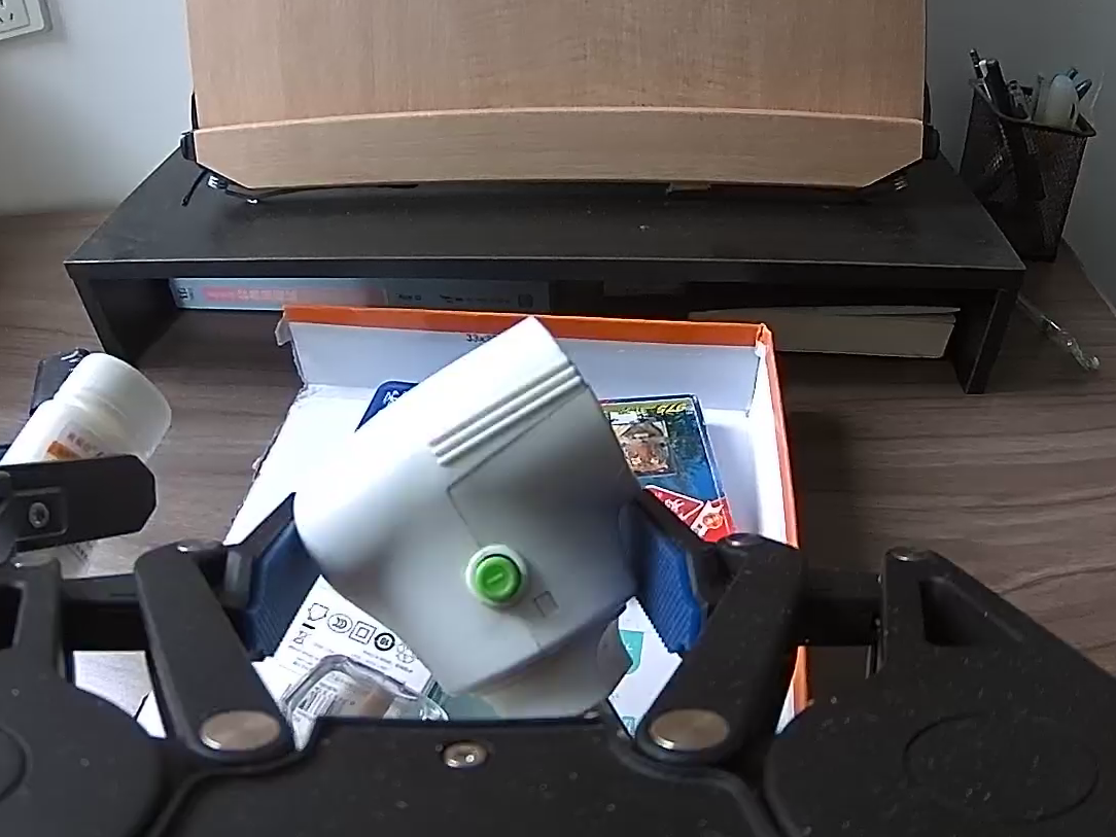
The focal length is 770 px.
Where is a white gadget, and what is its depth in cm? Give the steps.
Position in the image: (471, 518)
Opposite edges: (389, 628), (624, 459)
Size in pixels = sqrt((624 - 389)^2 + (628 - 459)^2) = 289 px
Real size: about 4.5 cm
Distance = focal length * real size / size in pixels = 770 * 4.5 / 289 = 12.0 cm
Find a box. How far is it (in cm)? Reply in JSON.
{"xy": [774, 426], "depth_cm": 27.3}
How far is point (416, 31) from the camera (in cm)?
36.7
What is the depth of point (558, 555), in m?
0.11
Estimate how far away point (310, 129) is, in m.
0.38
